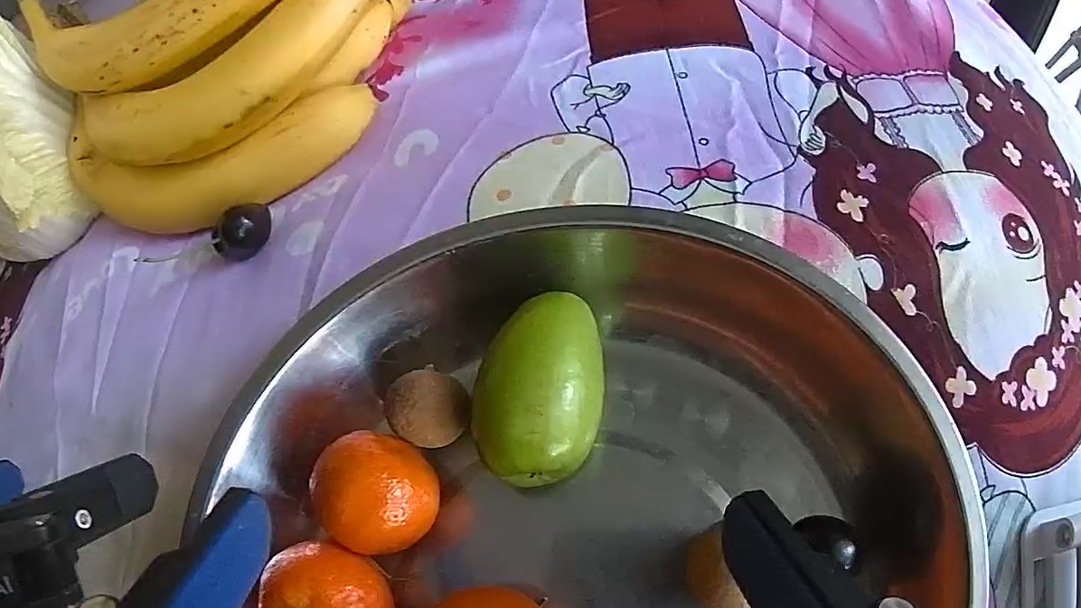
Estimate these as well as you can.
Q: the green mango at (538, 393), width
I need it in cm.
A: Approximately 3.5 centimeters.
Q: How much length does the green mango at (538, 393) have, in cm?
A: Approximately 5.3 centimeters.
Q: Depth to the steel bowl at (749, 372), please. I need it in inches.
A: Approximately 6.1 inches.
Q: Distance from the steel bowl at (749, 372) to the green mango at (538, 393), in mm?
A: Approximately 68 millimeters.
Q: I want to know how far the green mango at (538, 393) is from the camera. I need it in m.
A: Approximately 0.141 meters.
